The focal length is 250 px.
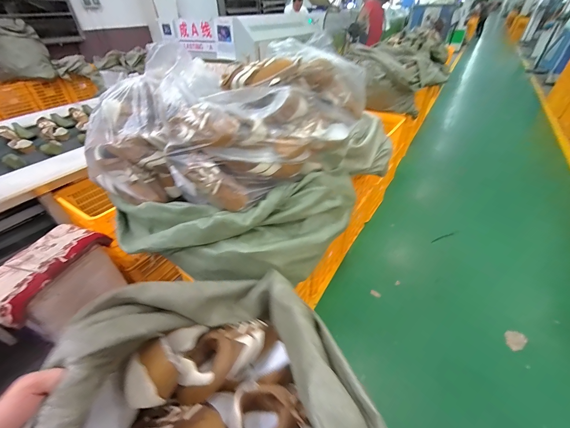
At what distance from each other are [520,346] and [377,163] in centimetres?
120.0

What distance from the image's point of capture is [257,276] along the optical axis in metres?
0.594

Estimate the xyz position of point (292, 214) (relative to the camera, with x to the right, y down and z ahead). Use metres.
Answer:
(0.018, 0.001, 0.608)

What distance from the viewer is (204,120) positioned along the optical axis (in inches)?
20.35

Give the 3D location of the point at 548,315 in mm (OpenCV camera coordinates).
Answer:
(1413, 545, 1352)

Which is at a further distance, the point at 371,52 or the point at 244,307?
the point at 371,52

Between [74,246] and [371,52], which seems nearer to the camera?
[74,246]

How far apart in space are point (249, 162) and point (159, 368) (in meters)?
0.403

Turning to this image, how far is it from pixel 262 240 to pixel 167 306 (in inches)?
9.49

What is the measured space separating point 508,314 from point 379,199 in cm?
109.3

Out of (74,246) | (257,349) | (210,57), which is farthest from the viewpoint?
(210,57)

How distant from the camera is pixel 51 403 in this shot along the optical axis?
0.837 ft

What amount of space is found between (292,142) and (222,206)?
0.712ft

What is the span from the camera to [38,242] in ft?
3.484

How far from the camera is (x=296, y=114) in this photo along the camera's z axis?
579 mm

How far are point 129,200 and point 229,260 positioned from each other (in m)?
0.357

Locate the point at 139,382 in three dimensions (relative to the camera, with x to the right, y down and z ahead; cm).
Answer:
(-21.1, 24.4, 36.4)

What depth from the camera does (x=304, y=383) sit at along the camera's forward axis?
1.108 ft

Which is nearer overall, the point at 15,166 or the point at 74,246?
the point at 74,246

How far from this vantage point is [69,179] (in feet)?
4.080

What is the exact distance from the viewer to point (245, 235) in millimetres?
589

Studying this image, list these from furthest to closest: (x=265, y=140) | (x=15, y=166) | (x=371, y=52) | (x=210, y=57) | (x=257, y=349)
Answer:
(x=210, y=57), (x=371, y=52), (x=15, y=166), (x=265, y=140), (x=257, y=349)

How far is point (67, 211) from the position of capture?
1.252m
